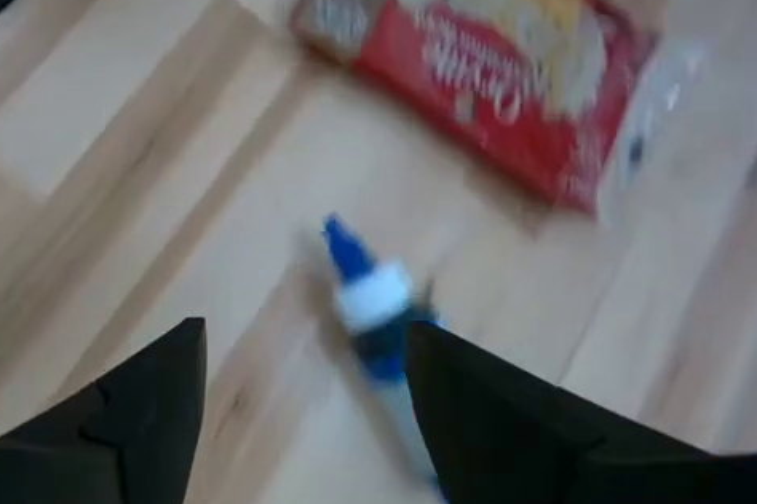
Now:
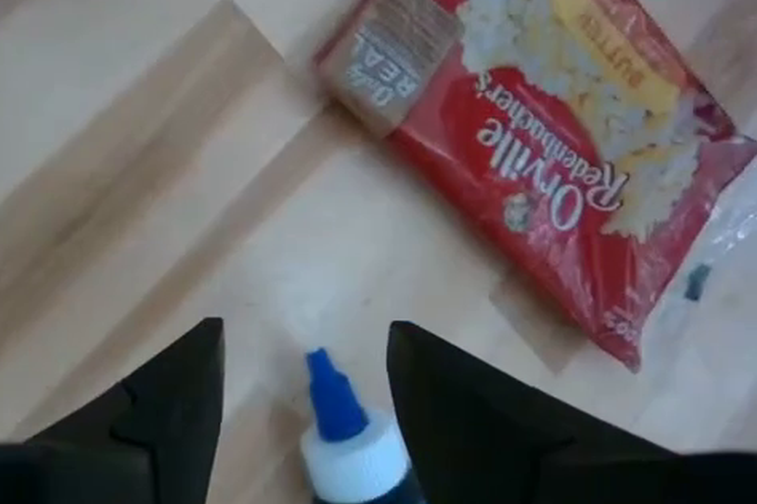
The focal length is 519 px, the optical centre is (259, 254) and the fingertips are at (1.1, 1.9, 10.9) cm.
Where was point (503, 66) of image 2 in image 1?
out of view
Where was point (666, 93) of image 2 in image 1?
[567, 2]
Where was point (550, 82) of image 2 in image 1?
[472, 6]
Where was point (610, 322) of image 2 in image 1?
[568, 187]
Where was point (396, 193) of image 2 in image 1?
[372, 110]
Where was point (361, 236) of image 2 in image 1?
[350, 148]
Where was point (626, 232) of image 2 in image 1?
[561, 112]
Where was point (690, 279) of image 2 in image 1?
[633, 145]
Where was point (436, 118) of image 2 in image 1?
[389, 47]
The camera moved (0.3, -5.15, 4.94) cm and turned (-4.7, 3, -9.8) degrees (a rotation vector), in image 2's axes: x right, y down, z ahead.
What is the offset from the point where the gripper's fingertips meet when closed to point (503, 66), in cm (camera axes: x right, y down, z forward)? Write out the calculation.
Same point in image 1: out of view, so can't triangulate
Estimated depth ≈ 16.2 cm
Right of the camera = (x − centre x) × depth / focal length = (503 − 259) × 16.2 / 519 = 7.6 cm
Down from the camera = (y − centre y) × depth / focal length = (66 − 254) × 16.2 / 519 = -5.9 cm
Offset = (right, down, depth) − fingertips = (7.6, -5.9, 16.2) − (1.1, 1.9, 10.9) = (6.5, -7.8, 5.3) cm
Between the fingers? no
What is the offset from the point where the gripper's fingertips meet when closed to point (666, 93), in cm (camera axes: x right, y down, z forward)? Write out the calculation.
Same point in image 1: (567, 2)
Lens distortion: small
Without the rotation = (567, 2) rotated by (4.7, -3, 9.8) degrees = (584, 12)
Shift in x = 584 − 666 = -82 px
Pixels from centre = 584 − 259 = 325 px
Depth = (focal length × move right − pixels from centre × move ahead) / shift = (519 × 0.3 − 325 × 4.94) / (-82) = (155.7 − 1605.5) / (-82) = -1449.8 / (-82) = 17.7 cm
Right of the camera ≈ 14.1 cm
Down from the camera ≈ -5.6 cm
Offset = (right, down, depth) − fingertips = (14.1, -5.6, 17.7) − (1.1, 1.9, 10.9) = (13.0, -7.5, 6.8) cm
Between the fingers? no
